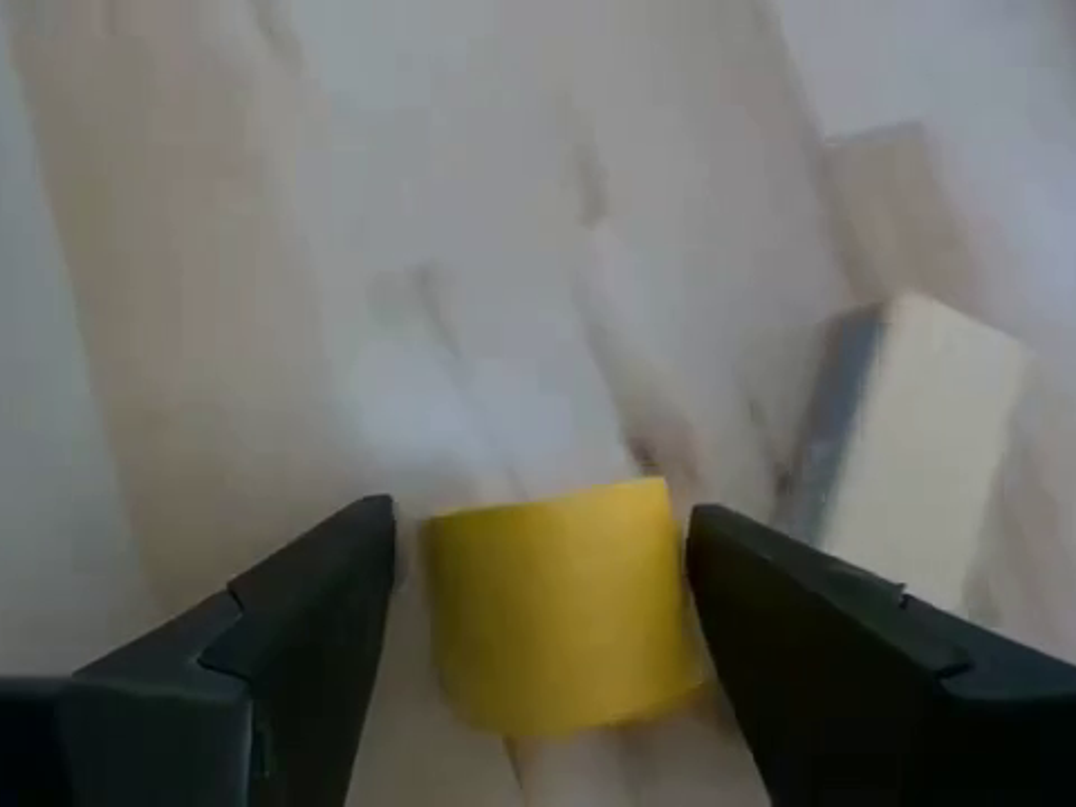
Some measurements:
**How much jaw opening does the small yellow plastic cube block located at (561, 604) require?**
3.6 centimetres

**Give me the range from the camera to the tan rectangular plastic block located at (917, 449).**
10.8 centimetres

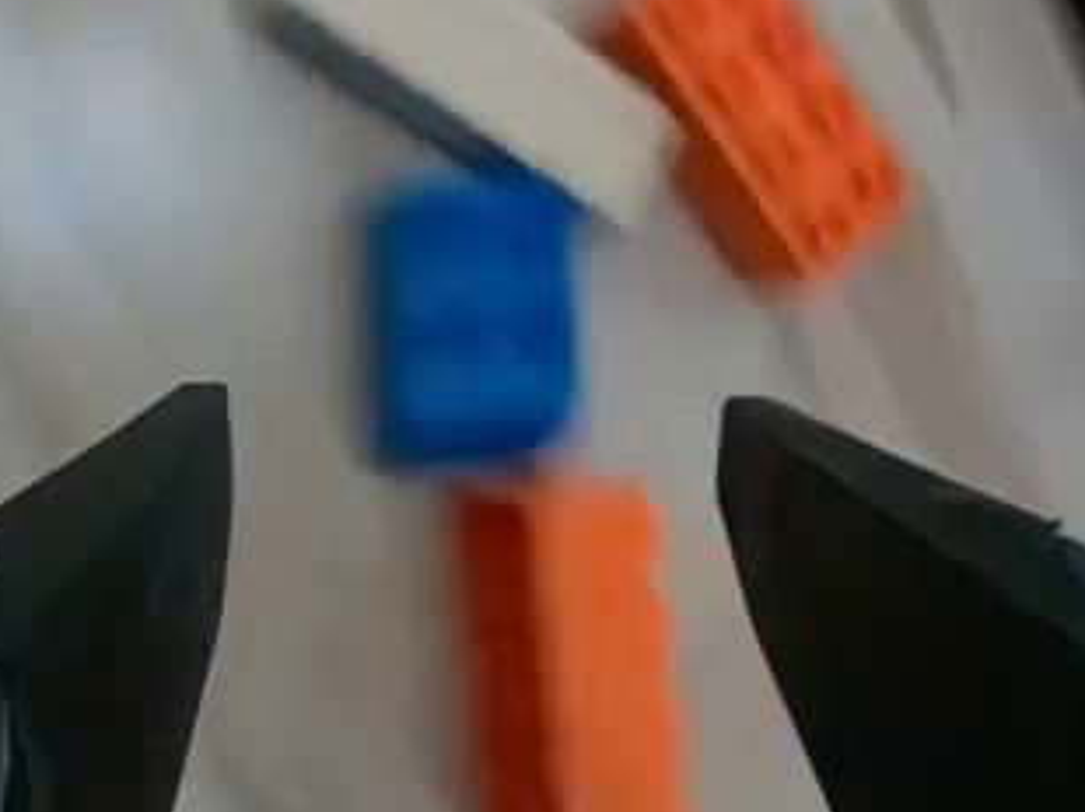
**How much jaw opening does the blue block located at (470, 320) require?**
3.6 centimetres

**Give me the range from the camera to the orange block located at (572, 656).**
17.5 centimetres

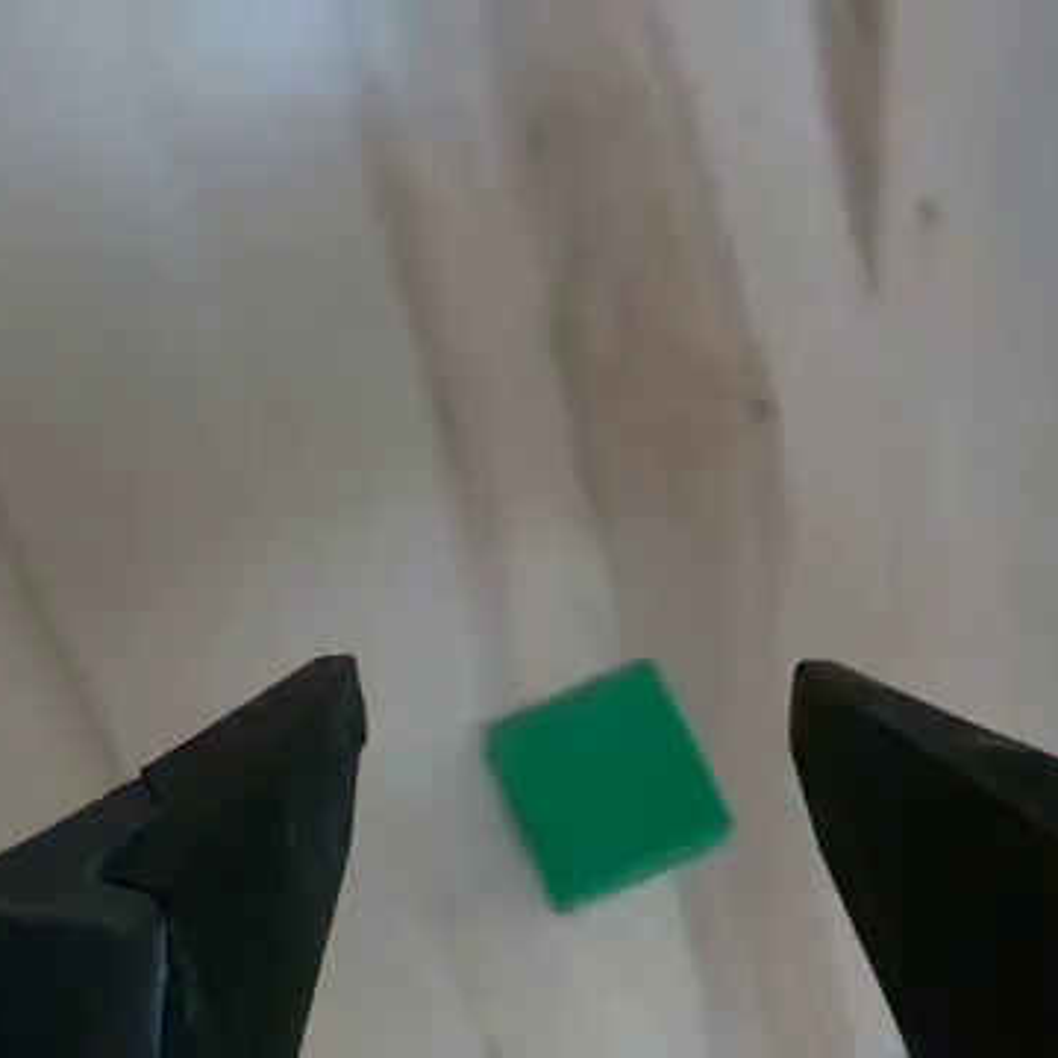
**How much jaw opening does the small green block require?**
3.3 centimetres

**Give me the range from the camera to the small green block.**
15.5 centimetres

